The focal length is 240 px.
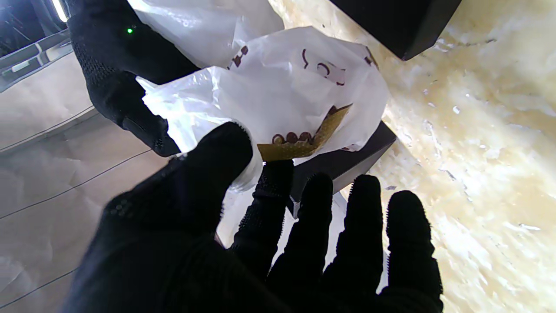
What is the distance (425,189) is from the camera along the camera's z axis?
292 millimetres

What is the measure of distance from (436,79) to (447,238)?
0.707 ft

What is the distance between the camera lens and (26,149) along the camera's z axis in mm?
709

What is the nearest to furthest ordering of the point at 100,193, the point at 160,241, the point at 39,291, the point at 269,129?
the point at 160,241 < the point at 269,129 < the point at 39,291 < the point at 100,193

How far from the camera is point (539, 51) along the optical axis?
0.431ft

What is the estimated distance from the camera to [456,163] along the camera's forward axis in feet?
0.745

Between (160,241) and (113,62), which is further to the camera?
(113,62)

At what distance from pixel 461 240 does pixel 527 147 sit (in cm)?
16.3

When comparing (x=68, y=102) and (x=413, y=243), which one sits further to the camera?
(x=68, y=102)

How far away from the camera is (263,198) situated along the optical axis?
12.7 centimetres

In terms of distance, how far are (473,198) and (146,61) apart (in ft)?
0.989

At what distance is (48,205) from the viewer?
2.031ft

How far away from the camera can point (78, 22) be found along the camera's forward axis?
0.459 feet

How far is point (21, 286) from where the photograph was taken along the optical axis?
51.1 cm

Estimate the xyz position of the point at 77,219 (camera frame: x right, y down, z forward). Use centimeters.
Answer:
(-51.0, 15.2, 60.5)

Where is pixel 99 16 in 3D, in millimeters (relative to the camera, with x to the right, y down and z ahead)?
(-103, -84, 137)

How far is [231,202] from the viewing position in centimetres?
63.1

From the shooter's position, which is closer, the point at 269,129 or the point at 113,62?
the point at 269,129

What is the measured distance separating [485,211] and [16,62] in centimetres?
129.8

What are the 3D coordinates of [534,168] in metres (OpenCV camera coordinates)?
(0.185, 0.006, 0.166)

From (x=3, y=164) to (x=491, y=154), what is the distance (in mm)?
1090

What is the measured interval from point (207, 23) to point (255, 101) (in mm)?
73

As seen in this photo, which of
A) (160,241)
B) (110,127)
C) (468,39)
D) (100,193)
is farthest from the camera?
(110,127)
